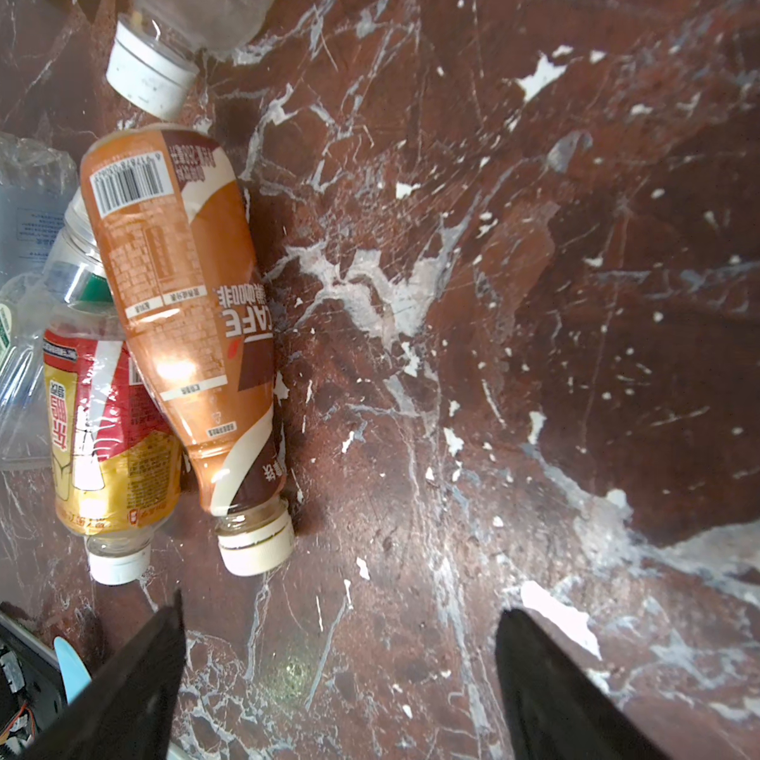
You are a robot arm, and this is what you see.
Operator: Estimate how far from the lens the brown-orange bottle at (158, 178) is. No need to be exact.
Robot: 6 inches
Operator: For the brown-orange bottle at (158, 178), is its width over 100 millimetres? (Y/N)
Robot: N
